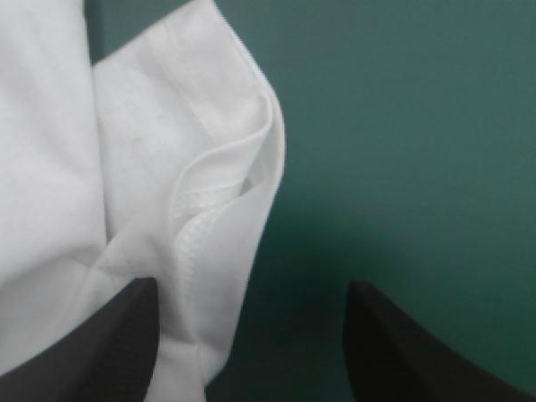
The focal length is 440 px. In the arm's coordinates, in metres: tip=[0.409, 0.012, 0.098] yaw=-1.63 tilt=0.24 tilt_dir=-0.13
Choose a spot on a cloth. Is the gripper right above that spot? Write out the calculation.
Cloth: at (120, 170)
Spot straight below the gripper: (250, 298)
Error right in the image ≈ -0.036 m
Error up in the image ≈ 0.038 m
Image right, in the arm's axes = (cos(yaw), sin(yaw)) = (cos(-1.63), sin(-1.63)) = (-0.059, -0.998)
Image up, in the arm's axes = (-sin(yaw), cos(yaw)) = (0.998, -0.059)
Move = error right × image right + error up × image up = -0.036 × (-0.059, -0.998) + 0.038 × (0.998, -0.059) = (0.040, 0.034) m
New position = tip + move = (0.409, 0.012) + (0.040, 0.034) = (0.449, 0.046) m
Length of the move = √(0.040² + 0.034²) = 0.052 m
Lined up (within 0.02 m)? 0.052 ≥ 0.02, so no
